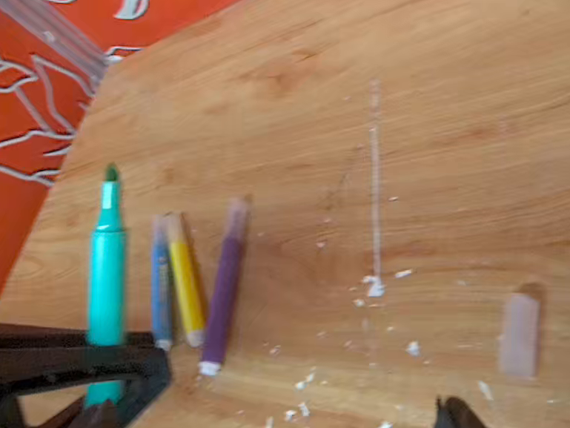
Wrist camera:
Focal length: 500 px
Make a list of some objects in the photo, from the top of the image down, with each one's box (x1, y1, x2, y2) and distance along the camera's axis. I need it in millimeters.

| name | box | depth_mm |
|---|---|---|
| purple marker | [199, 198, 250, 376] | 389 |
| yellow marker | [165, 213, 205, 348] | 413 |
| white eraser | [498, 291, 541, 378] | 247 |

